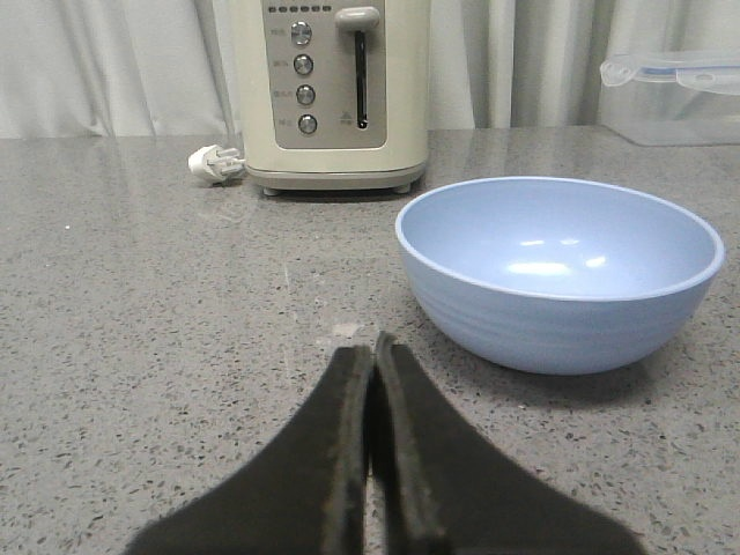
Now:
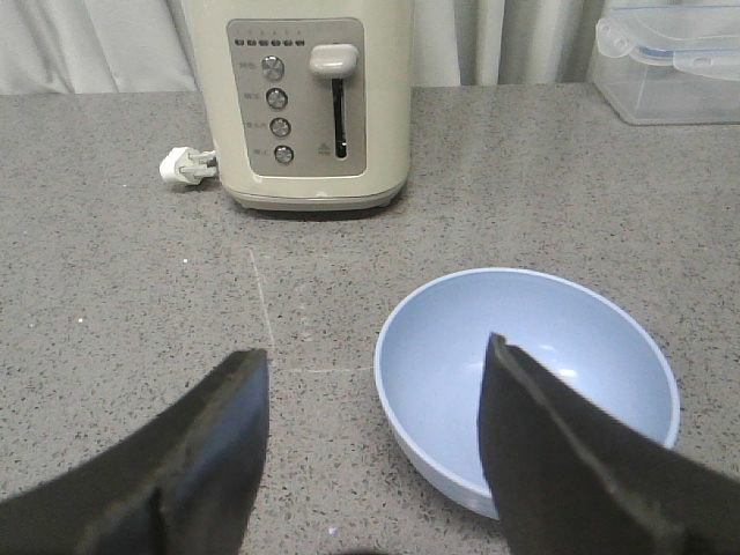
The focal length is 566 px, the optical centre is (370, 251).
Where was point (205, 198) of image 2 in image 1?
[229, 194]
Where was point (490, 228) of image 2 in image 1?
hidden
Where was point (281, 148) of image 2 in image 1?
[305, 117]
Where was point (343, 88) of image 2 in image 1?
[366, 54]
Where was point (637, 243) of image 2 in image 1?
hidden
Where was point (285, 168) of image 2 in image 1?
[308, 139]
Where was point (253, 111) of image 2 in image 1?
[281, 79]
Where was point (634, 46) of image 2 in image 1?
[637, 70]
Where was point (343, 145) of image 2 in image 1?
[365, 115]
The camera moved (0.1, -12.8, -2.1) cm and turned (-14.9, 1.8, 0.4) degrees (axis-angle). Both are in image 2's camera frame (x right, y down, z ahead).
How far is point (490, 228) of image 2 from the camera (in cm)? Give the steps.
Same point in image 1: hidden, so can't triangulate
Estimated depth ≈ 43.0 cm
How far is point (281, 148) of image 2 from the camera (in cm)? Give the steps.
Same point in image 1: (305, 117)
Lens distortion: small
With the camera's turn undone = (305, 117) rotated by (14.9, -1.8, -0.4) degrees = (277, -53)
Shift in y = -53 - 148 = -201 px
Pixels from centre = -53 - 251 = -304 px
Depth = (focal length · move down - pixels from centre · move ahead) / shift = (566 · (-12.8) - (-304) · (-2.1)) / (-201) = (-7244.8 - 638.4) / (-201) = -7883.2 / (-201) = 39.2 cm
